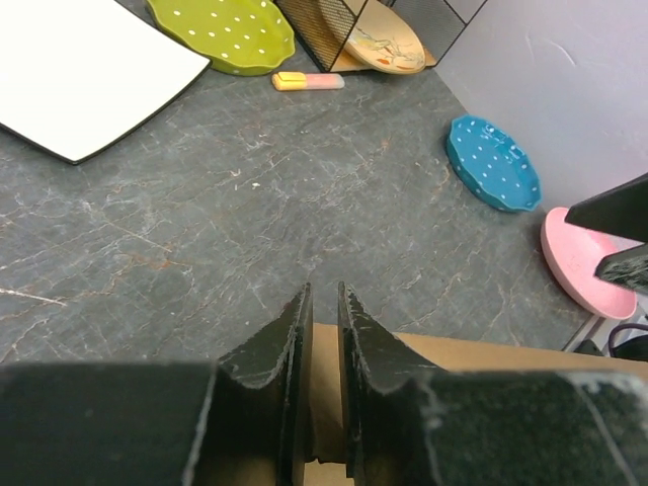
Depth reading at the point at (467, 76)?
Its depth is about 29.5 inches.
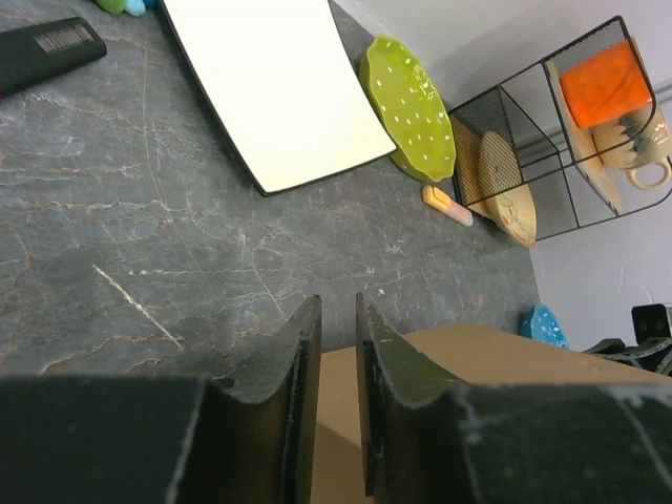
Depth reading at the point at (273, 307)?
Its depth is about 11.8 inches.
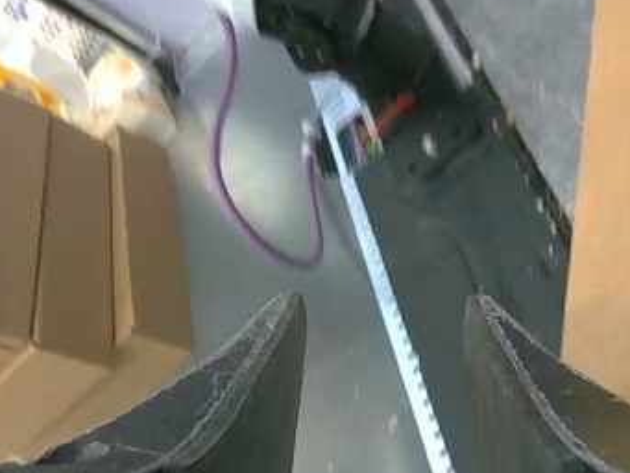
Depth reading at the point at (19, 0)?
Its depth is about 44.8 inches.
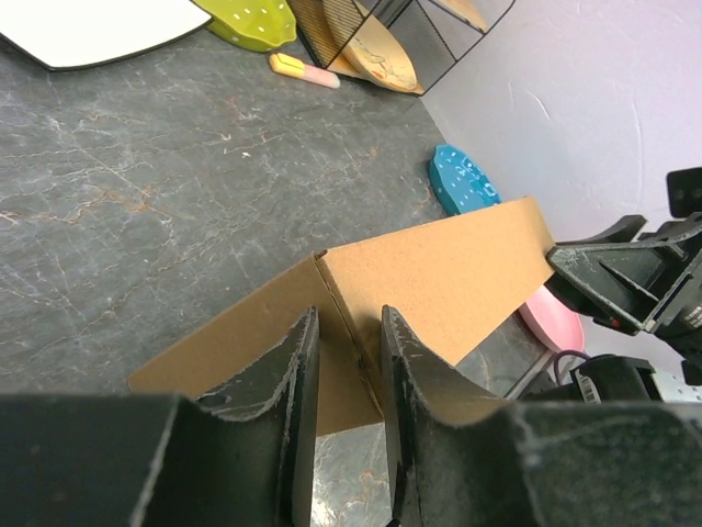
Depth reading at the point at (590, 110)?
Its depth is about 27.7 inches.
